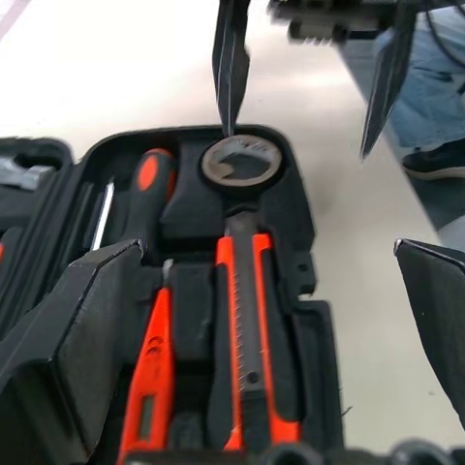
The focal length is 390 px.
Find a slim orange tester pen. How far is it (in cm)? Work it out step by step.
Location: (150, 378)
Opposite edges: (133, 374), (175, 381)
Apparent size = √((175 - 133)² + (381 - 374)²) = 43 px
Real size ≈ 1.8 cm
Depth = focal length · real size / apparent size = 390 · 1.8 / 43 = 16.3 cm
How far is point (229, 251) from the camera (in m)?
0.207
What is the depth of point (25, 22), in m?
0.475
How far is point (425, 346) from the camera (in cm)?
8.9
